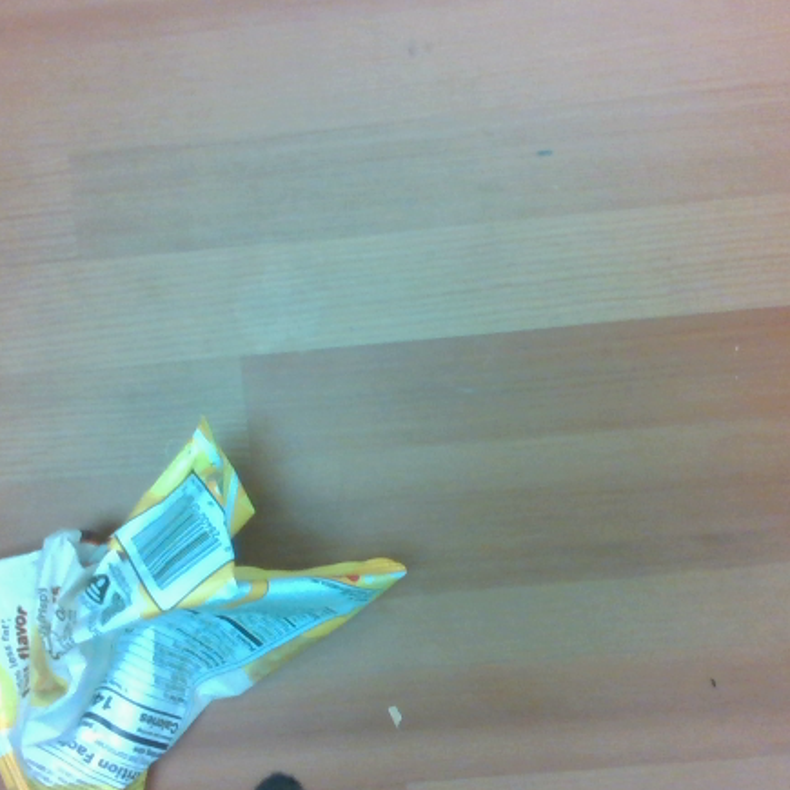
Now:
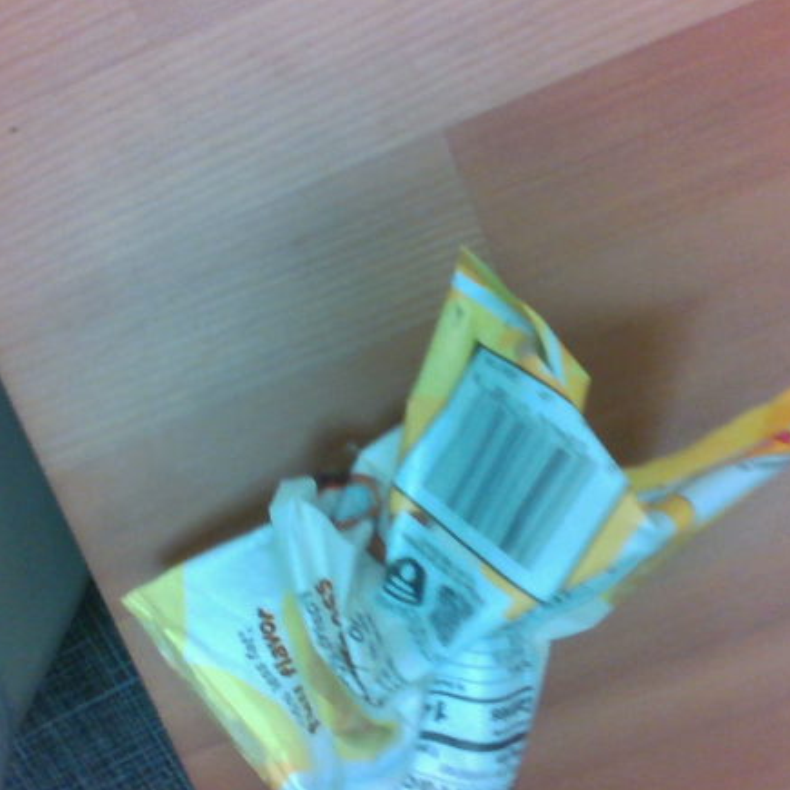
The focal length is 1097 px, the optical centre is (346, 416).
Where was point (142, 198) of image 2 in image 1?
[43, 342]
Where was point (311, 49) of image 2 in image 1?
[172, 288]
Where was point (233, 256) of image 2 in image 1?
[87, 392]
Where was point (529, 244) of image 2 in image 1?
[270, 438]
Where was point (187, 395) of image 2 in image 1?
[30, 468]
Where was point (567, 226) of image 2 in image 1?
[296, 434]
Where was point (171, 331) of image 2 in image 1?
[33, 426]
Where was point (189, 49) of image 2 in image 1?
[100, 267]
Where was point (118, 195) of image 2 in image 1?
[30, 335]
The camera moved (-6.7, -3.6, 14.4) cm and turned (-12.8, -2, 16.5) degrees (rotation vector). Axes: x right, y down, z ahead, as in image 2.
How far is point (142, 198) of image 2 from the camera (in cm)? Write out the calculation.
Match in image 1: (43, 342)
Lens distortion: small
With the camera's turn undone = (43, 342) rotated by (12.8, 2, -16.5) degrees = (30, 181)
Disparity in x = 30 - 142 = -112 px
Pixels from centre = 30 - 346 = -316 px
Depth = (focal length * move right - pixels from centre * move ahead) / disparity = (1097 * (-6.7) - (-316) * 14.4) / (-112) = (-7349.9 - (-4550.4)) / (-112) = -2799.5 / (-112) = 25.0 cm
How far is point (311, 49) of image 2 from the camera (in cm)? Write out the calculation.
Match in image 1: (172, 288)
Lens distortion: small
With the camera's turn undone = (172, 288) rotated by (12.8, 2, -16.5) degrees = (137, 87)
Disparity in x = 137 - 311 = -174 px
Pixels from centre = 137 - 346 = -209 px
Depth = (focal length * move right - pixels from centre * move ahead) / disparity = (1097 * (-6.7) - (-209) * 14.4) / (-174) = (-7349.9 - (-3009.6)) / (-174) = -4340.3 / (-174) = 24.9 cm
